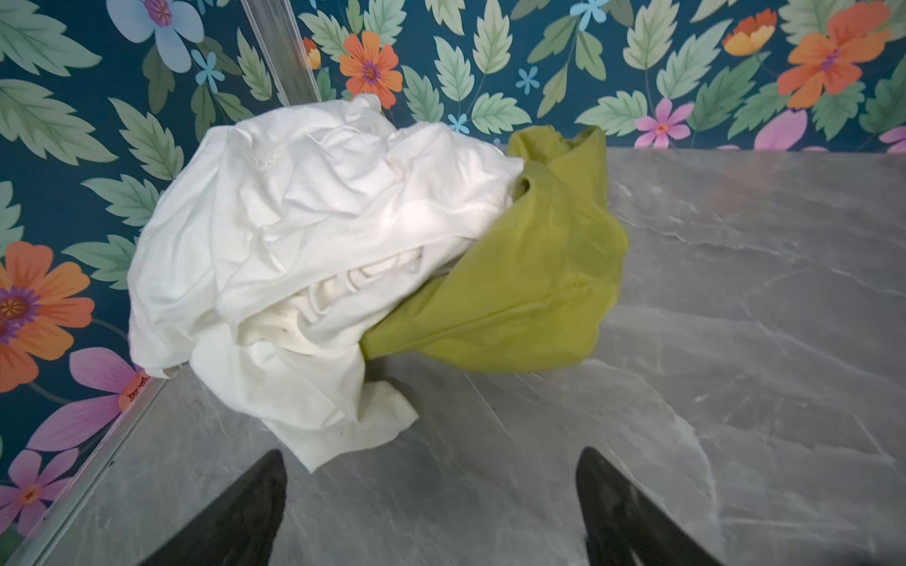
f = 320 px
Work out how far left or right the white fabric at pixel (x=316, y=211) is from the claw. In centimeters, please.
7.4 cm left
to reach the cloth at pixel (x=514, y=311) do the jaws go right? Answer yes or no.
Yes
how far forward along the tool axis is the white fabric relative to the finger tips
In centimeters, please.
14.1 cm
How far past the fingertips, in the pointing direction, is the cloth at pixel (x=514, y=311)? In centimeters, please.
8.1 cm
vertical offset, wrist-cam image, gripper line to the cloth at pixel (x=514, y=311)
In centimeters, please.
0.2 cm up
